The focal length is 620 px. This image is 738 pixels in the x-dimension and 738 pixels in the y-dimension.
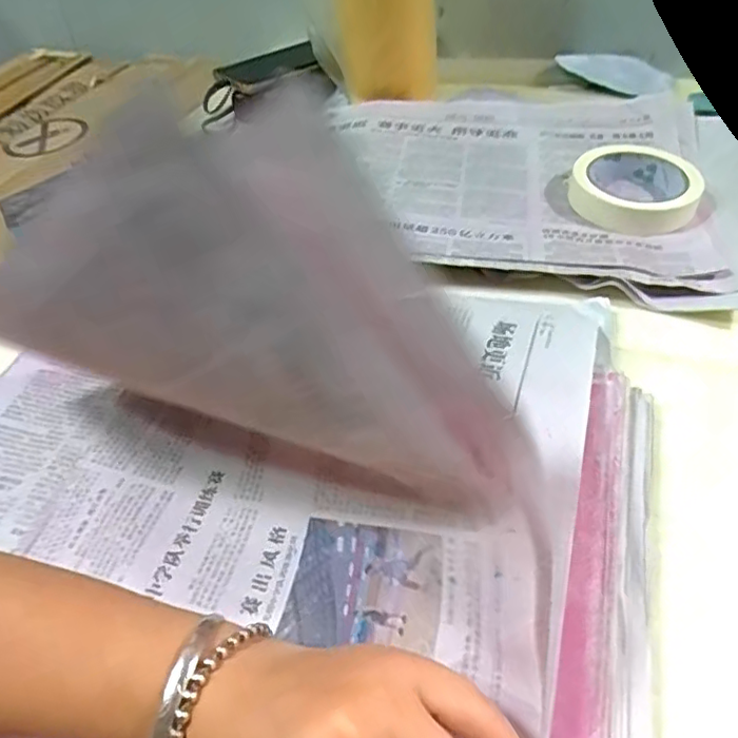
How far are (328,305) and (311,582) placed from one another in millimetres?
150

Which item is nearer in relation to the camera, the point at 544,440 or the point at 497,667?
the point at 497,667

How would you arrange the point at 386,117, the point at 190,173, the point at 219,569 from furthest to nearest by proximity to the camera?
the point at 386,117 → the point at 219,569 → the point at 190,173

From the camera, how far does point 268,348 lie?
0.215 m

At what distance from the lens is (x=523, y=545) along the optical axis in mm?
235

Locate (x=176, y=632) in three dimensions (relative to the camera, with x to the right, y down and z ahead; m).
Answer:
(-0.076, 0.105, 0.248)

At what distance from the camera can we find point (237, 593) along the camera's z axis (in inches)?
11.83

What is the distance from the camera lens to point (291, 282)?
205 millimetres

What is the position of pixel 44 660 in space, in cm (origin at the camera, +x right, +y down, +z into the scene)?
(-12.4, 11.2, 23.9)

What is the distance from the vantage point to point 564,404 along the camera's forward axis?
0.334 m

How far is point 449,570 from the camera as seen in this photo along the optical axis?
0.852ft

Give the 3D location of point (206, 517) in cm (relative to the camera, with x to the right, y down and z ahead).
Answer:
(-8.6, 7.8, 33.0)

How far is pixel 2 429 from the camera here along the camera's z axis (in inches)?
15.52

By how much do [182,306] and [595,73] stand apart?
0.622 metres

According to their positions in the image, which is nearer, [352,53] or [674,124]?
[674,124]

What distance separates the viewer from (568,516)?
11.53 inches

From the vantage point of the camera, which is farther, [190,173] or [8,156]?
[8,156]

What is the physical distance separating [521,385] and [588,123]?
1.205 feet

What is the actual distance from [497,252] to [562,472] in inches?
8.40

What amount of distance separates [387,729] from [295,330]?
128 millimetres

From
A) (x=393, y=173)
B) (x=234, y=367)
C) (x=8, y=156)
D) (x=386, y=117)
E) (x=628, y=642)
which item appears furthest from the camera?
(x=8, y=156)

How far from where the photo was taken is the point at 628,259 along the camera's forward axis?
45.8cm

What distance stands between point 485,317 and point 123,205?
0.853ft
